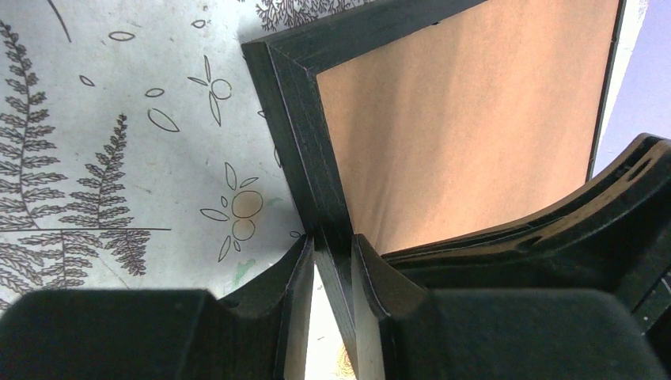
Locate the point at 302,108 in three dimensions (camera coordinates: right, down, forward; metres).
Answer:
(-0.012, -0.029, 0.116)

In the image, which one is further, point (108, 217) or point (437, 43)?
point (437, 43)

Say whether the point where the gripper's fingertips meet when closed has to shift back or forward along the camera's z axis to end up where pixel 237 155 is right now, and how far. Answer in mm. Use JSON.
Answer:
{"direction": "back", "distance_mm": 30}

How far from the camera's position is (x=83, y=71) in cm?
8.4

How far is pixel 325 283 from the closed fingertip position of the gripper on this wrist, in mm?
28

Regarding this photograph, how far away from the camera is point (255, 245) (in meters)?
0.134

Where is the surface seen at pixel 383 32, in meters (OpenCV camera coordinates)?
(0.018, -0.064, 0.134)

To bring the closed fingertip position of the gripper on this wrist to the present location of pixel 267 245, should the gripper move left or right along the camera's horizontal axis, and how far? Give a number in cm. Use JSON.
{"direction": "left", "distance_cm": 2.6}

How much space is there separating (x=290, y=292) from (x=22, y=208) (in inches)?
2.74

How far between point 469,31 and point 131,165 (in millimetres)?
175

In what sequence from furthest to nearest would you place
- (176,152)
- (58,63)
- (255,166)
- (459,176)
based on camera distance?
(459,176)
(255,166)
(176,152)
(58,63)

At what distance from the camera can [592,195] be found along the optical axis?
113 millimetres

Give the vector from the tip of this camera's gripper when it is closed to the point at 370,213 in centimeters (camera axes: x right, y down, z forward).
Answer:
(1.8, -0.9, 1.5)

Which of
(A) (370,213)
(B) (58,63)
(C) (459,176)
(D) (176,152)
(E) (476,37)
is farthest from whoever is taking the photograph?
(C) (459,176)

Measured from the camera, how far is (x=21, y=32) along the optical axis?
7.6 centimetres

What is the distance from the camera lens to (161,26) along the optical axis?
9.3 centimetres

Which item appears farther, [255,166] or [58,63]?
[255,166]

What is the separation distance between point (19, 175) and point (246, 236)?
0.068 metres

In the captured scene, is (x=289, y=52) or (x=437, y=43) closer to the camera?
(x=289, y=52)

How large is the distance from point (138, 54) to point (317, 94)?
2.14 inches

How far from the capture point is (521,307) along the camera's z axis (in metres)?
0.033

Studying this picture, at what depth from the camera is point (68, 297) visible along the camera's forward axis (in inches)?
1.31

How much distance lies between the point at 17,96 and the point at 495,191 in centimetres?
26.8

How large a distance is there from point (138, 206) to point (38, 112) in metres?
0.033

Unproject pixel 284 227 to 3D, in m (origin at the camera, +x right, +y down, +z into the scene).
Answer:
(-0.022, 0.014, 0.141)

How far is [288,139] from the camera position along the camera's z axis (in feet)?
0.396

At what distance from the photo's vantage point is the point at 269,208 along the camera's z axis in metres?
0.134
